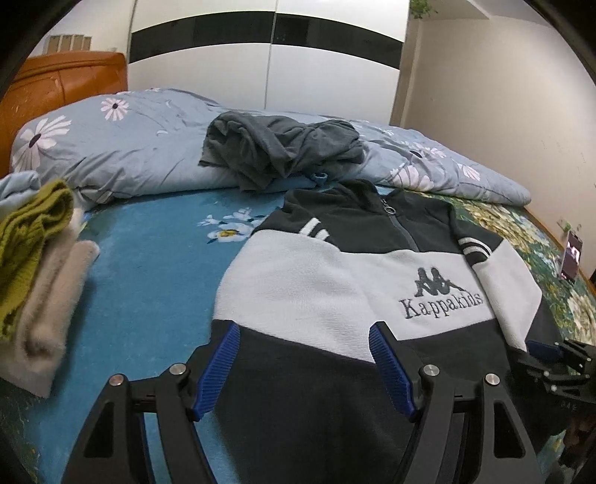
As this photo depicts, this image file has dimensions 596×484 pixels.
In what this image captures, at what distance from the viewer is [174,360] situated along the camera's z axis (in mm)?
167

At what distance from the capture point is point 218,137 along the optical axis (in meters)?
0.396

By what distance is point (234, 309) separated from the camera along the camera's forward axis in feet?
0.587

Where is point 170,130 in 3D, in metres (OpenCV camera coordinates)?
(-0.507, -0.510, 0.672)

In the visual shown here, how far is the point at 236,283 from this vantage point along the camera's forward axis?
0.651 ft

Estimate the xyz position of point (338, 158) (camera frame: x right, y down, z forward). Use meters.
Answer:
(0.071, -0.199, 0.400)

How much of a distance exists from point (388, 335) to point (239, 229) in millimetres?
268

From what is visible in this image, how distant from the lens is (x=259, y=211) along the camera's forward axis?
35.5 cm

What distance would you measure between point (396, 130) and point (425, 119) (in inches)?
73.57

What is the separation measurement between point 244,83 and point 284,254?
1616 mm

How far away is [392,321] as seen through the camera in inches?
7.98

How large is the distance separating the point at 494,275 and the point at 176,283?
41.6cm

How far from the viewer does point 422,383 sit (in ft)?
0.216

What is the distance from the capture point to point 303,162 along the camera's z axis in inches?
14.58

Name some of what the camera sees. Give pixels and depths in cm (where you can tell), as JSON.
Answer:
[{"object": "folded flowered quilt", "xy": [130, 148], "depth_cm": 34.9}, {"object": "blue flowered sheet", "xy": [148, 279], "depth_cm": 22.9}, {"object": "wooden headboard", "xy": [63, 86]}, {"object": "crumpled grey garment", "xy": [282, 148], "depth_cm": 32.0}]

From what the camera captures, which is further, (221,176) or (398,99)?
(398,99)

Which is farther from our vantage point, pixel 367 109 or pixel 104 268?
pixel 367 109

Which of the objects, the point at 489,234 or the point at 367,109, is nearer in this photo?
the point at 489,234
